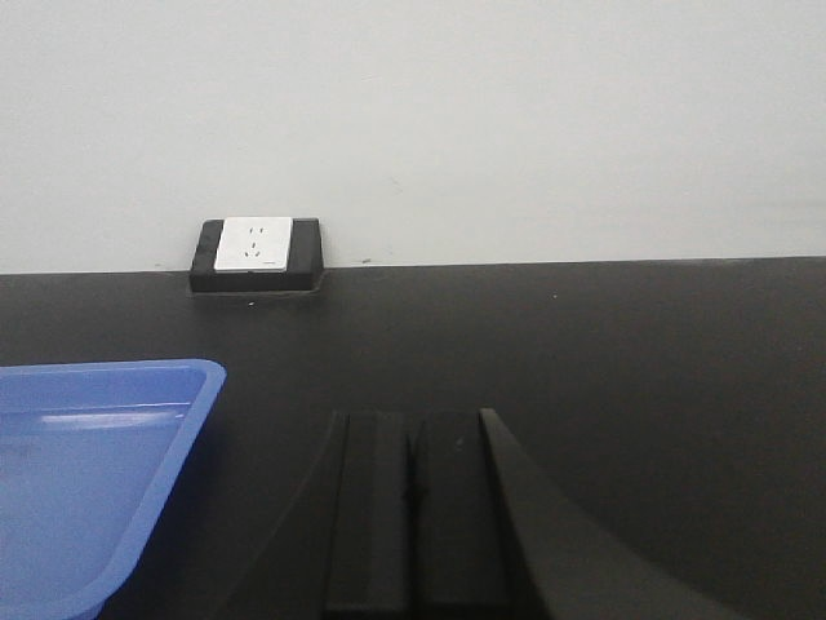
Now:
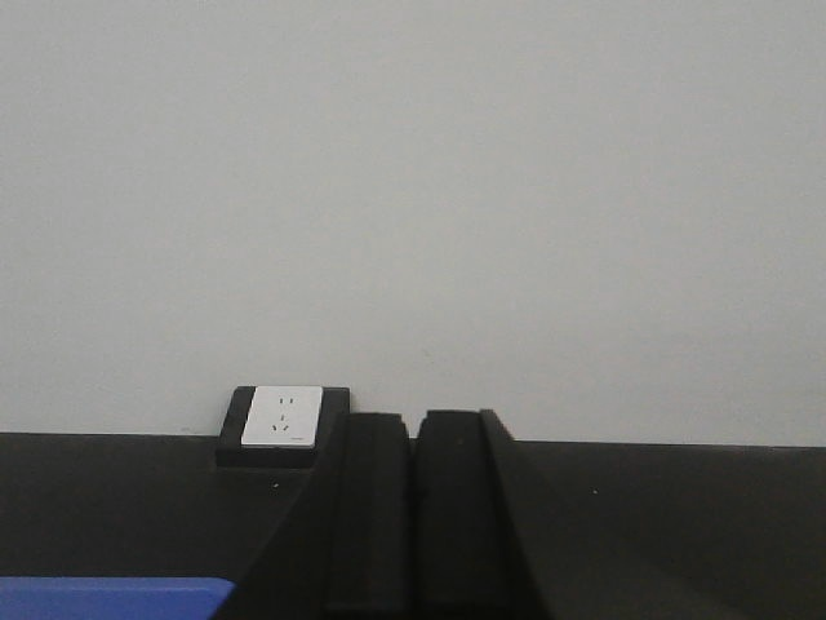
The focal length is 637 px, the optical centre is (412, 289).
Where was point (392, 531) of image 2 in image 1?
on the gripper
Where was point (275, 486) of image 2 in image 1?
[250, 303]
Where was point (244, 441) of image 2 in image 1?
[217, 266]
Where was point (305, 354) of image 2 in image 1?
[273, 185]
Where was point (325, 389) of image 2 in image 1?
[295, 220]
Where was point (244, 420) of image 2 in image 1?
[215, 248]
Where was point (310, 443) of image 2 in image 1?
[282, 266]
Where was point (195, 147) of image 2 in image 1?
out of view
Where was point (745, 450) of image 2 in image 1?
[704, 261]
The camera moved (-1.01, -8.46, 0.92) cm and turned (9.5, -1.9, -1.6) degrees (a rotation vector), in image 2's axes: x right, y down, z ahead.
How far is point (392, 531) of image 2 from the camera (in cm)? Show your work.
Match in image 1: it moves with the camera, so can't triangulate
Estimated depth ≈ 8.5 cm
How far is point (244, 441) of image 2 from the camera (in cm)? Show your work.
Match in image 1: (217, 266)
Lens distortion: small
Without the rotation = (217, 266) rotated by (-9.5, 1.9, 1.6) degrees = (238, 367)
Disparity in y = 367 - 441 = -74 px
Pixels from centre = 367 - 289 = 78 px
Depth = (focal length * move down - pixels from centre * move ahead) / disparity = (637 * (-8.46) - 78 * 0.92) / (-74) = (-5389.02 - 71.76) / (-74) = -5460.78 / (-74) = 73.8 cm
